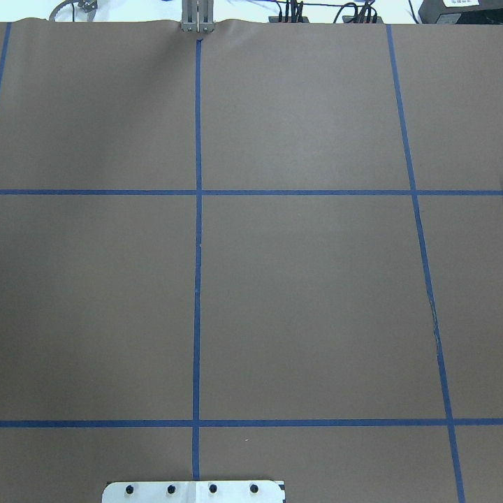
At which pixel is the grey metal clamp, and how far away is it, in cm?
(89, 7), 117.5 cm
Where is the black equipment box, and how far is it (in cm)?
(431, 12), 114.2 cm
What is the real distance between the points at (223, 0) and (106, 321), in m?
0.853
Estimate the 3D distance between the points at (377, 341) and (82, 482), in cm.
51.0
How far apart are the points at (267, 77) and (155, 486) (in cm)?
77.7
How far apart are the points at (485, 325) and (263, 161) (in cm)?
47.9
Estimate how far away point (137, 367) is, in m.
0.787
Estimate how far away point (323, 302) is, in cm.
82.6
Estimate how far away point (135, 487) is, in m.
0.713
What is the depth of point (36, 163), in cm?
92.3
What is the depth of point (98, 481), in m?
0.727
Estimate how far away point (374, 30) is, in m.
1.042
